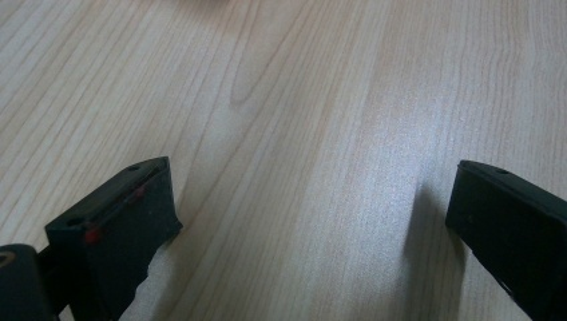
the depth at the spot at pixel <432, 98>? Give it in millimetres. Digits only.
113
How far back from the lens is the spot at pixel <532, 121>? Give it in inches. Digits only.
4.3
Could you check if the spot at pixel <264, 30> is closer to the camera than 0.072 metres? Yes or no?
No.
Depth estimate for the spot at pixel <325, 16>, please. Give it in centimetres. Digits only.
12.6
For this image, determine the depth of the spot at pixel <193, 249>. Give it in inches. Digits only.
3.7
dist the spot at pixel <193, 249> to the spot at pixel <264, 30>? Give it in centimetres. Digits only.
9.2
